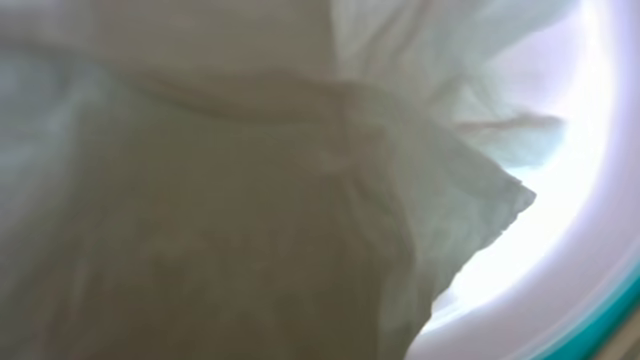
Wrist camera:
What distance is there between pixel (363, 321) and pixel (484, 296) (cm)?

approximately 4.3 cm

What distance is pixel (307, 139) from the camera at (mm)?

approximately 97 mm

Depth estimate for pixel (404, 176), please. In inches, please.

approximately 4.0 in

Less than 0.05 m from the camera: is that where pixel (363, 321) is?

no

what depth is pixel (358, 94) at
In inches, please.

approximately 3.7 in

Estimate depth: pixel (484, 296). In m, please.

approximately 0.110 m

